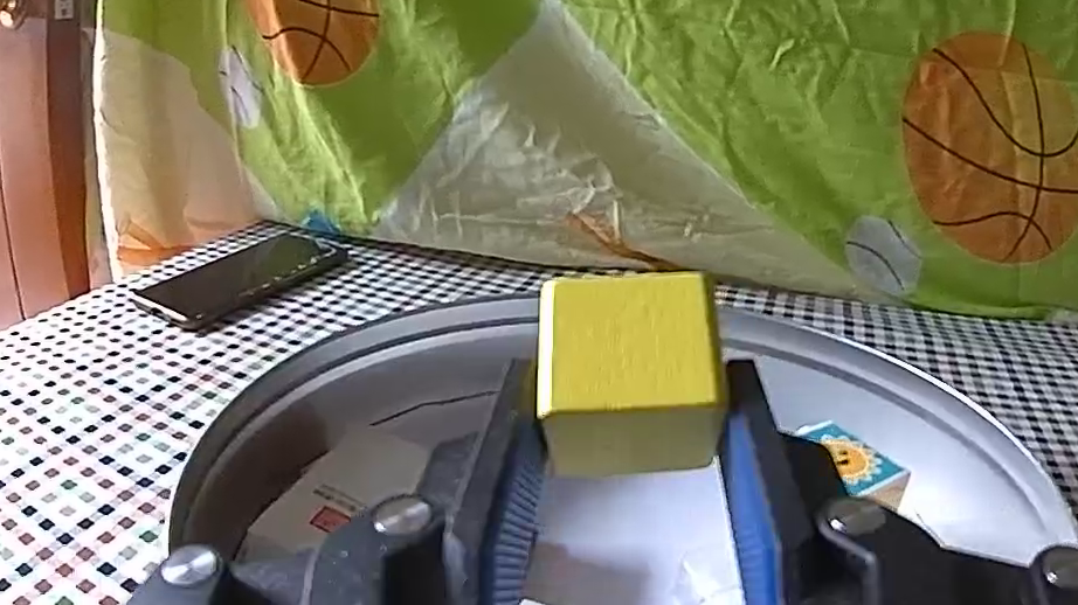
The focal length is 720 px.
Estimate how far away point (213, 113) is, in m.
0.54
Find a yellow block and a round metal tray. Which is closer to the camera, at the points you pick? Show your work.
Yellow block: pixel (627, 389), depth ≈ 10.4 cm
Round metal tray: pixel (942, 394), depth ≈ 25.0 cm
Compare the depths: 10.4 < 25.0
Closer: yellow block
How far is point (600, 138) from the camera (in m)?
0.50
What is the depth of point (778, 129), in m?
0.47
